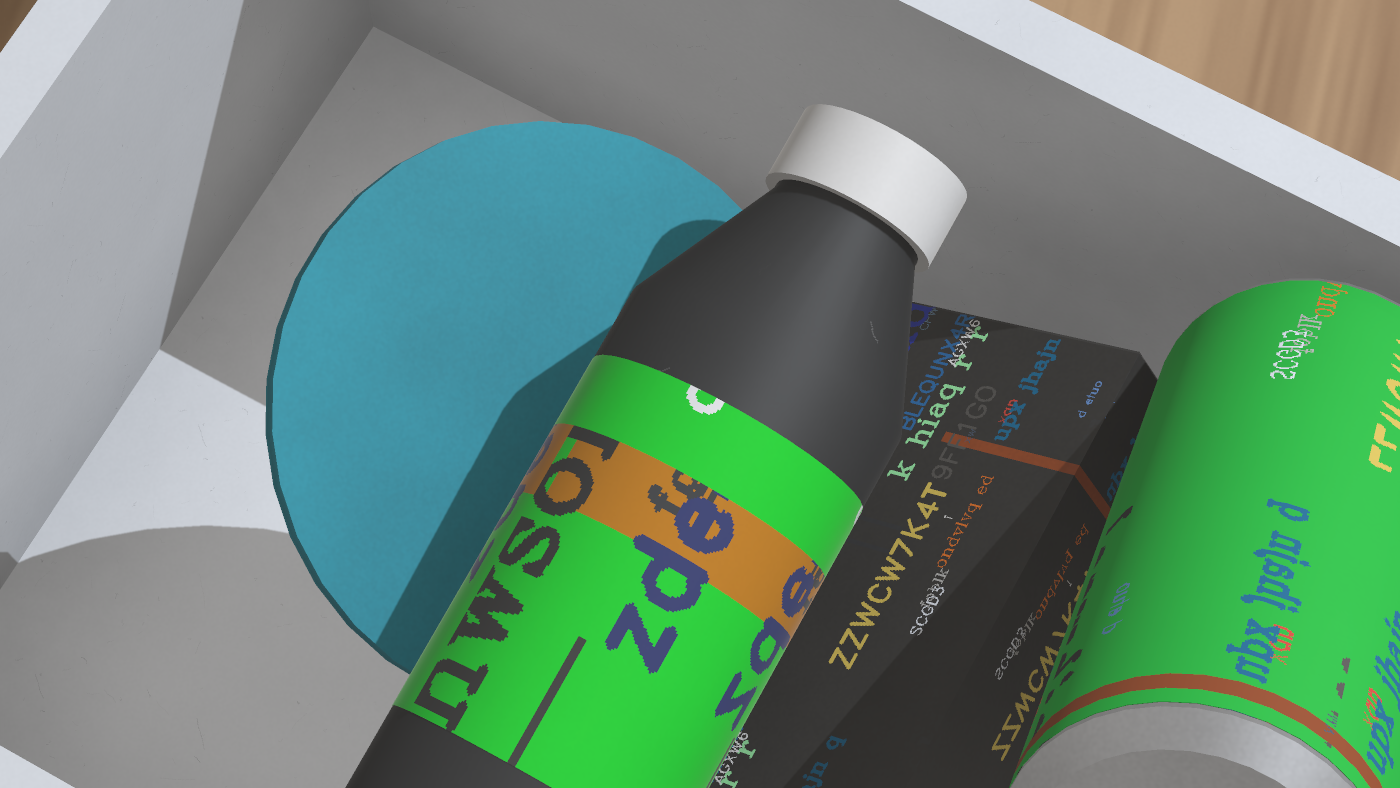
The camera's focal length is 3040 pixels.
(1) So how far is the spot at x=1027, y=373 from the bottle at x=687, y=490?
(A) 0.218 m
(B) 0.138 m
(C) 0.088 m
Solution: (C) 0.088 m
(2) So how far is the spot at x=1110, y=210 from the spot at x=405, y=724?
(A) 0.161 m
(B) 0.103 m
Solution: (A) 0.161 m
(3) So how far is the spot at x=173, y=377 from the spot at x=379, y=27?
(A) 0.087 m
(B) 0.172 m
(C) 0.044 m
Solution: (A) 0.087 m
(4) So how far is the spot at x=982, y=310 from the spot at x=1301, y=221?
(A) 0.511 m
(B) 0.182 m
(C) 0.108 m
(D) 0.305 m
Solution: (C) 0.108 m
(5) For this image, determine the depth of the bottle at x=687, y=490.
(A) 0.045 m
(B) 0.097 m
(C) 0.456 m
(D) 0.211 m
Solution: (C) 0.456 m
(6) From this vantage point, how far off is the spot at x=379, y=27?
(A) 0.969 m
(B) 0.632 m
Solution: (B) 0.632 m
